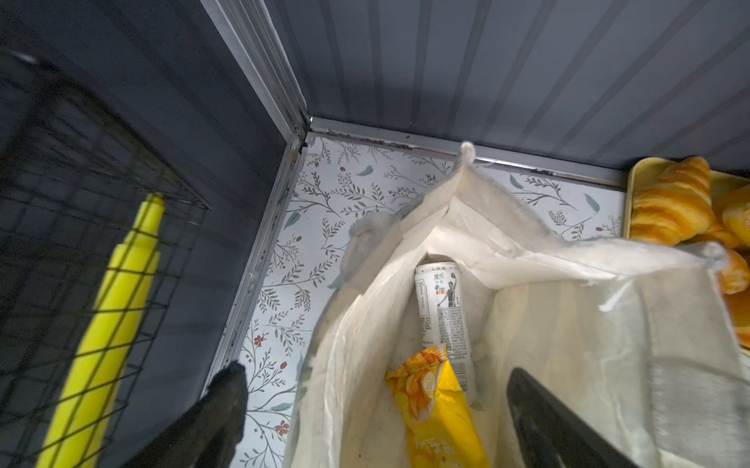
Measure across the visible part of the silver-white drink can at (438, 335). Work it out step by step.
Physical size ≈ 5.2 cm
Edges: (422, 338), (467, 331)
Size in pixels = sqrt((467 - 422)^2 + (338 - 331)^2) = 46 px
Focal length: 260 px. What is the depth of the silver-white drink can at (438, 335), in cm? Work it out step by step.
Depth = focal length * physical size / size in pixels = 260 * 5.2 / 46 = 29.4 cm
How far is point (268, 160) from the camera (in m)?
0.443
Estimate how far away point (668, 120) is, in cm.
32.1
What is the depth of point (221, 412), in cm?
7.9
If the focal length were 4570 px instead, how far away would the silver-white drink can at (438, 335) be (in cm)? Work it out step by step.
Depth = focal length * physical size / size in pixels = 4570 * 5.2 / 46 = 516.6 cm
